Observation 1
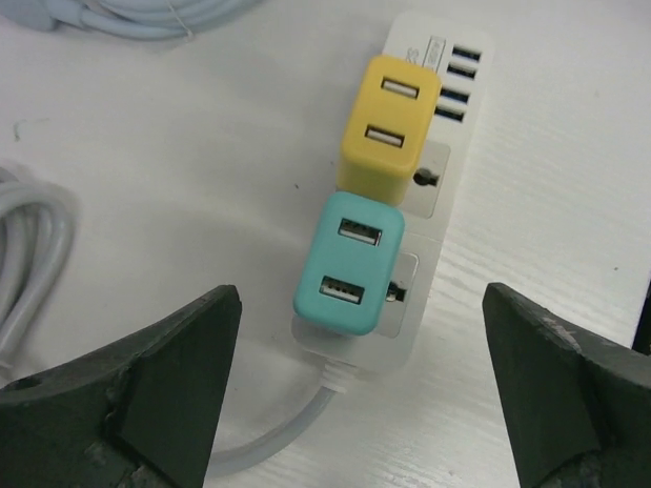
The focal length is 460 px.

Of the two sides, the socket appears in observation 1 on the right.
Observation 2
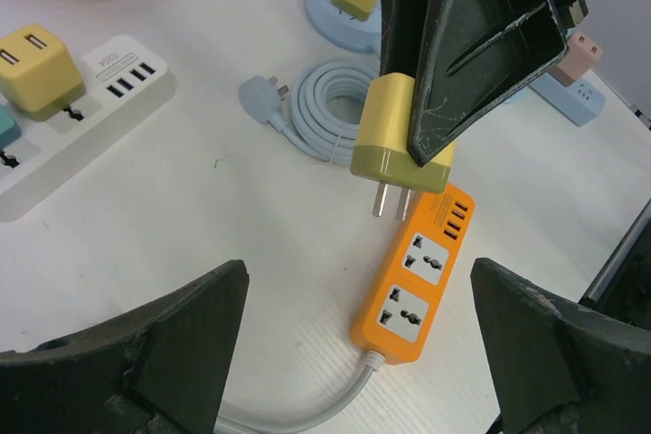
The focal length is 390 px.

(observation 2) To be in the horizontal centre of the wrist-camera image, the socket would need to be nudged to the right.
